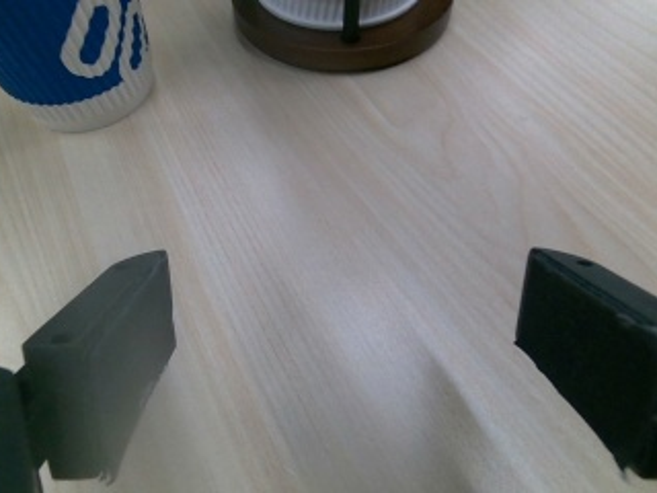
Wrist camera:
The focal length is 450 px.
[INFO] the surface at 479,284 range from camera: 5.8 inches.
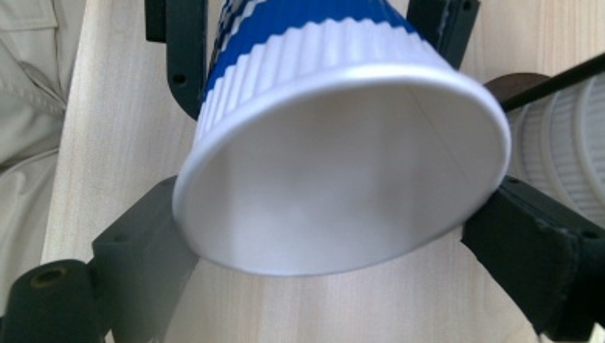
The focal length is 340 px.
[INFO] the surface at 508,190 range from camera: 2.9 inches.
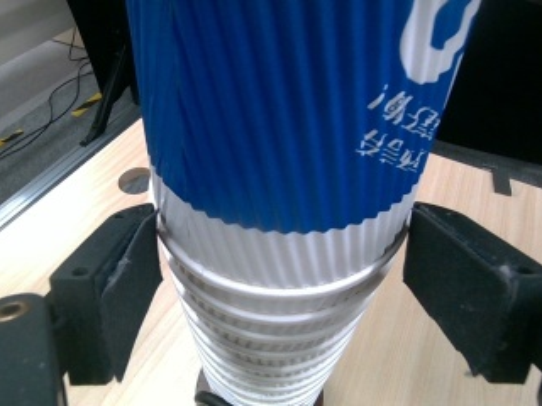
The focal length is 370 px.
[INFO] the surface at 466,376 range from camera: 13.4 inches.
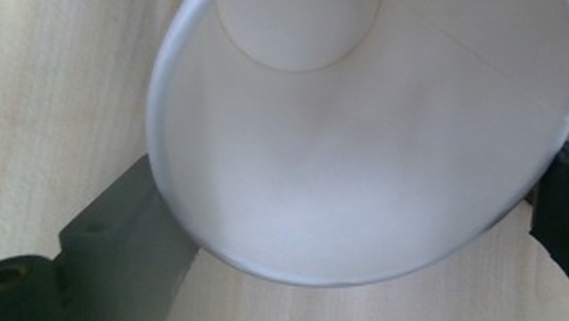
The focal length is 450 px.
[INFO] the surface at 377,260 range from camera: 3.5 inches.
